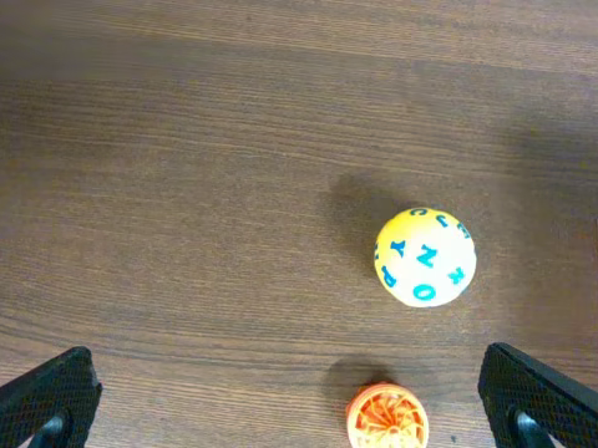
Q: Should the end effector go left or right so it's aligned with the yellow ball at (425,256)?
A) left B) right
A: B
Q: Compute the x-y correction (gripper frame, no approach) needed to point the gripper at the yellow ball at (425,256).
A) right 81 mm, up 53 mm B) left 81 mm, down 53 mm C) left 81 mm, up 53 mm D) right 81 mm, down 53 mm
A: D
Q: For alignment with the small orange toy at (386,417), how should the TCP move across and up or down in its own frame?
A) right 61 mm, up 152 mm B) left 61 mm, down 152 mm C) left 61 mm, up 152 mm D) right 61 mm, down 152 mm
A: D
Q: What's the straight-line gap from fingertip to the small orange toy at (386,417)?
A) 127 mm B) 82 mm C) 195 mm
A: C
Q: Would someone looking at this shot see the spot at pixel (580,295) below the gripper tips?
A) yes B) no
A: B
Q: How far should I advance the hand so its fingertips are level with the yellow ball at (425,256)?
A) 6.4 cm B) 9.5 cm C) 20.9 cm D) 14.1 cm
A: D
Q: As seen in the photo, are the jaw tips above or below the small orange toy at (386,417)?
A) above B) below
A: A
